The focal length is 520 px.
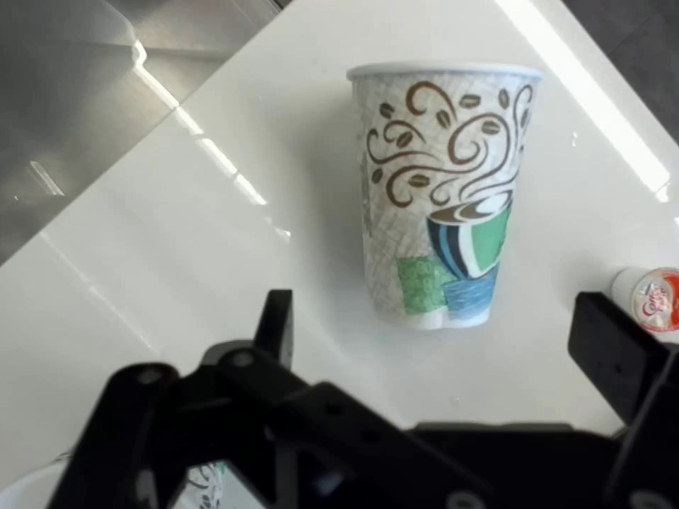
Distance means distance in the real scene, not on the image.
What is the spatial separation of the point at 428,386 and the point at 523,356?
57 mm

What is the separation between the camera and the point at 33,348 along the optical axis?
0.918ft

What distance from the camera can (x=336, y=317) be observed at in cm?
28.8

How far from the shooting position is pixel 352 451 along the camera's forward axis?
82mm

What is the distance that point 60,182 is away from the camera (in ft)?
1.433

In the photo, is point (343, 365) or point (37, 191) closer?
point (343, 365)

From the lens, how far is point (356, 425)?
8.8 cm

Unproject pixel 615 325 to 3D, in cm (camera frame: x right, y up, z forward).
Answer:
(7.2, -1.9, 13.7)

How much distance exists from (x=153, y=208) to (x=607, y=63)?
261mm

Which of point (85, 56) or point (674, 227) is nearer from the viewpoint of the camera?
point (674, 227)

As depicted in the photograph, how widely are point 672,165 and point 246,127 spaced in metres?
0.238

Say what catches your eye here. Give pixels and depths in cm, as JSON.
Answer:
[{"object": "red-and-white pod", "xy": [660, 300], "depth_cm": 26.8}, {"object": "desk", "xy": [216, 241], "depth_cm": 28.2}]

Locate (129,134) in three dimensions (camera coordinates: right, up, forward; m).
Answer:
(-0.177, 0.101, 0.436)

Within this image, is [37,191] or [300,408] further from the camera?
[37,191]

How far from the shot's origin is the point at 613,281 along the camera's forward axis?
0.967ft

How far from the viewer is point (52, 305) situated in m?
0.279

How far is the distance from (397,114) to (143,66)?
0.310 meters

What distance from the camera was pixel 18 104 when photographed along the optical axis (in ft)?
1.417
